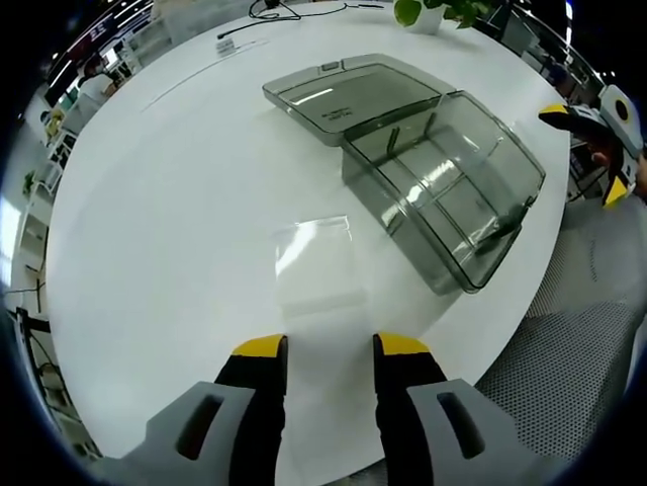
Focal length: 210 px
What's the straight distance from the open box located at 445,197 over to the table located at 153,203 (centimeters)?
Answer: roughly 27.1 cm
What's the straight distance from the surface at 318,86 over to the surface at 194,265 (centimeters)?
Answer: roughly 19.2 cm
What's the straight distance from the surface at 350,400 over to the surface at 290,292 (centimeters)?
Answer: roughly 8.4 cm
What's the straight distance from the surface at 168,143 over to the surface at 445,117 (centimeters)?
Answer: roughly 31.3 cm
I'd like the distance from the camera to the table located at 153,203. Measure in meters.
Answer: That's 0.158 m.
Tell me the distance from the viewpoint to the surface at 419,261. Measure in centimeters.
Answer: The camera is 12.7 cm from the surface at 419,261.
